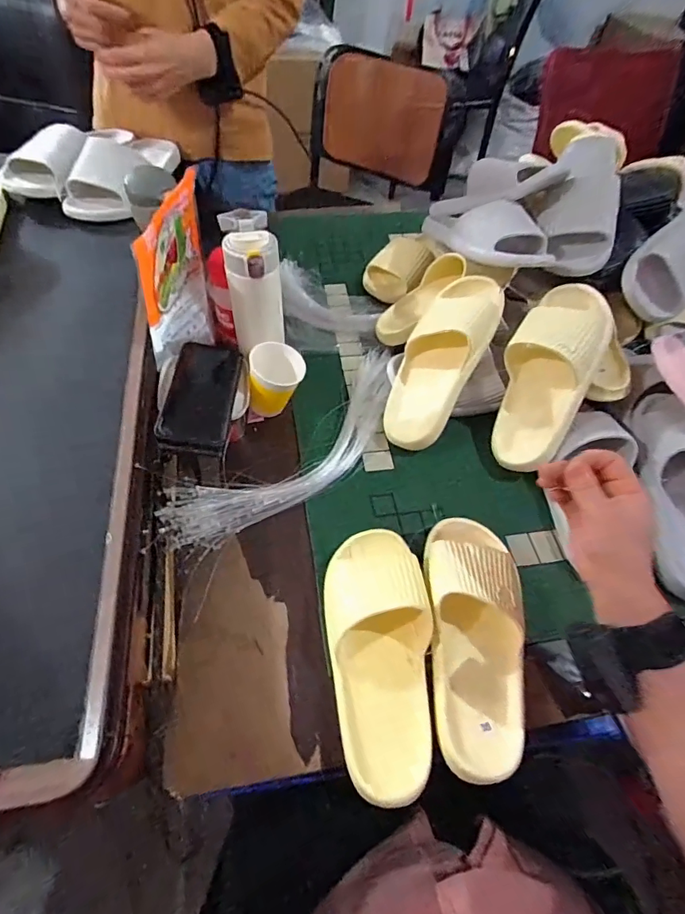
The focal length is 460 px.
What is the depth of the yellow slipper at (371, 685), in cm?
44.9
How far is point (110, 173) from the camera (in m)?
0.702
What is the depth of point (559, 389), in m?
0.559
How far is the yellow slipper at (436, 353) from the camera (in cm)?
61.9
